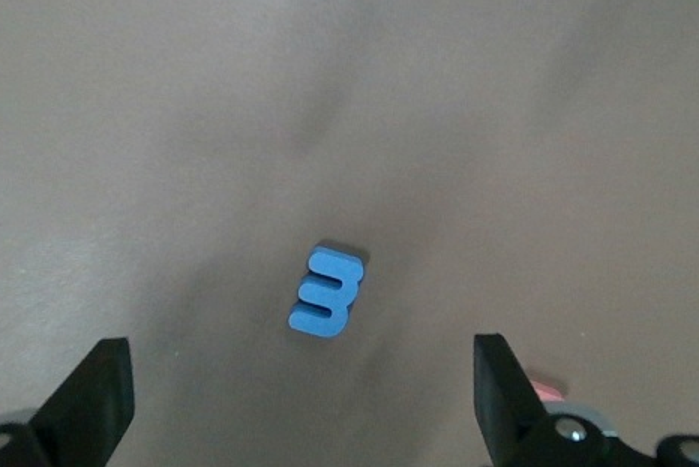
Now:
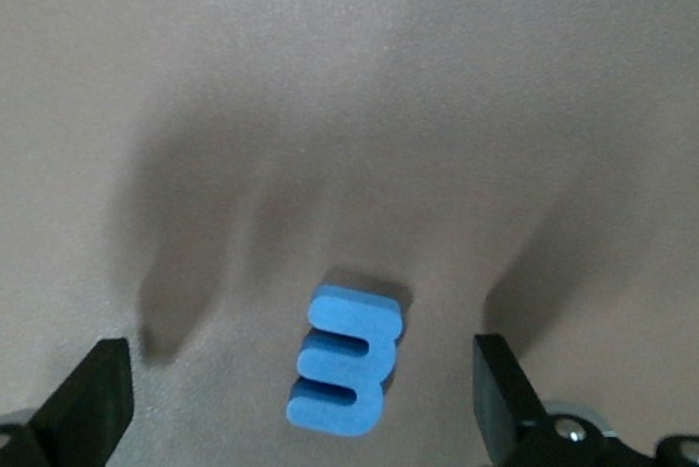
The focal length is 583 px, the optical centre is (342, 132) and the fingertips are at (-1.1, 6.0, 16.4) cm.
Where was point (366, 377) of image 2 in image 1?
[339, 302]
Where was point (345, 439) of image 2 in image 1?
[323, 338]
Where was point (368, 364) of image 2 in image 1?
[341, 294]
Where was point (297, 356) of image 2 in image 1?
[297, 287]
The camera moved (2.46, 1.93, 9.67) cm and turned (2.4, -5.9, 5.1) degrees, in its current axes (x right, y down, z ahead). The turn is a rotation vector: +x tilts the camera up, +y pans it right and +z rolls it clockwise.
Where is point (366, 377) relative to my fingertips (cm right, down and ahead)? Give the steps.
Match in image 1: (339, 302)
Lens distortion: small
Corrected for the turn = (339, 302) rotated by (-2.4, 5.9, -5.1) degrees = (416, 327)
Disparity in x = 416 - 366 = 50 px
Pixels from centre = 416 - 342 = 74 px
Depth = (focal length * move right - pixels from centre * move ahead) / disparity = (583 * 2.46 - 74 * 9.67) / 50 = (1434.18 - 715.58) / 50 = 718.6 / 50 = 14.4 cm
Right of the camera = (x - centre x) * depth / focal length = (366 - 342) * 14.4 / 583 = 0.6 cm
Down from the camera = (y - centre y) * depth / focal length = (377 - 132) * 14.4 / 583 = 6.1 cm
Offset = (right, down, depth) - fingertips = (0.6, 6.1, 14.4) - (-1.1, 6.0, 16.4) = (1.7, 0.1, -2.0) cm
Would the fingertips close on that exact spot? yes
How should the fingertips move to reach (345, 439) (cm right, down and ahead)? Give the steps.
Match in image 1: (323, 338)
Lens distortion: small
Corrected for the turn = (323, 338) rotated by (-2.4, 5.9, -5.1) degrees = (403, 365)
Disparity in y = 365 - 439 = -74 px
Pixels from centre = 365 - 132 = 233 px
Depth = (focal length * move down - pixels from centre * move ahead) / disparity = (583 * 1.93 - 233 * 9.67) / (-74) = (1125.19 - 2253.11) / (-74) = -1127.92 / (-74) = 15.2 cm
Right of the camera = (x - centre x) * depth / focal length = (345 - 342) * 15.2 / 583 = 0.1 cm
Down from the camera = (y - centre y) * depth / focal length = (439 - 132) * 15.2 / 583 = 8.0 cm
Offset = (right, down, depth) - fingertips = (0.1, 8.0, 15.2) - (-1.1, 6.0, 16.4) = (1.2, 2.0, -1.2) cm
Would the fingertips close on that exact spot? no
